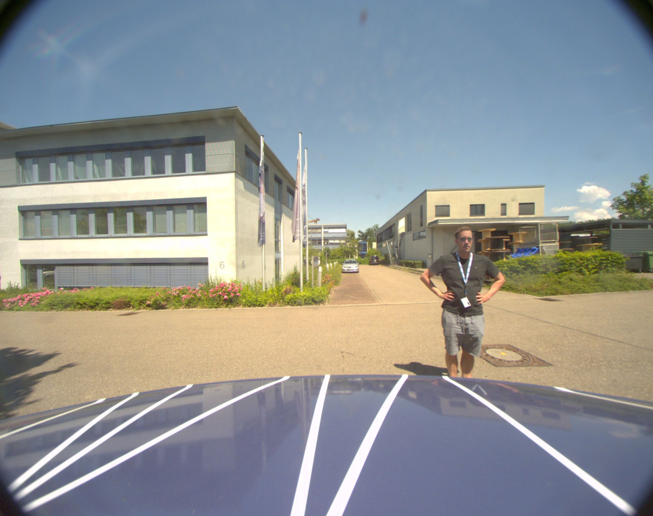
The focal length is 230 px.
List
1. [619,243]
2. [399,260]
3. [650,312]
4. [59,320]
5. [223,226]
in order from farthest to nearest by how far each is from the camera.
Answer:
[399,260] > [619,243] > [223,226] > [59,320] > [650,312]

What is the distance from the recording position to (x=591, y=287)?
8577mm

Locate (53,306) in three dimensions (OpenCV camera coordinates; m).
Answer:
(-10.80, 1.79, 9.02)

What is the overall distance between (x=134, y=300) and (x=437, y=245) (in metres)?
26.9

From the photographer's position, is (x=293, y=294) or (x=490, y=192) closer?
(x=293, y=294)

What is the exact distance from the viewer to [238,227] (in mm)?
12293

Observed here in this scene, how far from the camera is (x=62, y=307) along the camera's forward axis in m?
9.01

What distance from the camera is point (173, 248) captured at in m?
12.4

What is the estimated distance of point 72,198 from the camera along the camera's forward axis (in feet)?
43.3

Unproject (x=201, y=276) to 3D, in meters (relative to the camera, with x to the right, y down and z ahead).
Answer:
(-6.80, 0.88, 12.35)

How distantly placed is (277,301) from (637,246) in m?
23.1

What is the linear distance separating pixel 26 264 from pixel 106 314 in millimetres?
11371

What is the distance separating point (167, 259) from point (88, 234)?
5378 millimetres

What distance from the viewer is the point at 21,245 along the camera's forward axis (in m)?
13.8

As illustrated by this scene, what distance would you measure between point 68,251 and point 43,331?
10070 mm

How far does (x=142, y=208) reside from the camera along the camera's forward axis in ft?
41.9

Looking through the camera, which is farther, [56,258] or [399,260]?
[399,260]

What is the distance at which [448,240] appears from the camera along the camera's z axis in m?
26.3

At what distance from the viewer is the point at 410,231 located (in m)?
33.5

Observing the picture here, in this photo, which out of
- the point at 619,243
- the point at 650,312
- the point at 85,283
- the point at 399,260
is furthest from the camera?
the point at 399,260

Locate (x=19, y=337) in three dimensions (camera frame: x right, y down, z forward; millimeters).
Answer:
(-8064, 2021, 5987)

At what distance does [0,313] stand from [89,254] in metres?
4.50
